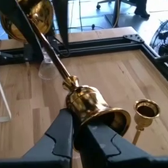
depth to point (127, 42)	77 cm.
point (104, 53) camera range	73 cm.
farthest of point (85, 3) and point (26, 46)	Point (85, 3).
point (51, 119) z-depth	49 cm.
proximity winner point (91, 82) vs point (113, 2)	Point (91, 82).
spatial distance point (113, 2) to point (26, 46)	319 cm.
